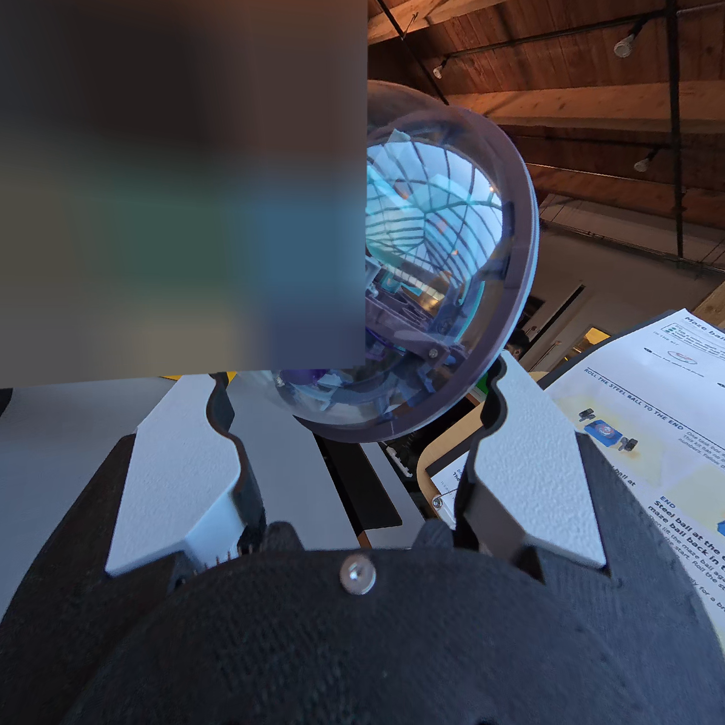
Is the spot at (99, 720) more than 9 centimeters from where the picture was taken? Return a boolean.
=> False
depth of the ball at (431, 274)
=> Around 10.8 centimeters
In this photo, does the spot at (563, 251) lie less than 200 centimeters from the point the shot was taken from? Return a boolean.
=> False
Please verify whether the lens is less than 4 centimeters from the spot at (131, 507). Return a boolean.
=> False
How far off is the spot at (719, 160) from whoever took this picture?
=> Around 269.3 centimeters
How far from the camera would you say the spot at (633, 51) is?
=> Around 237.7 centimeters
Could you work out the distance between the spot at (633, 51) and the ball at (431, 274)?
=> Around 391.0 centimeters
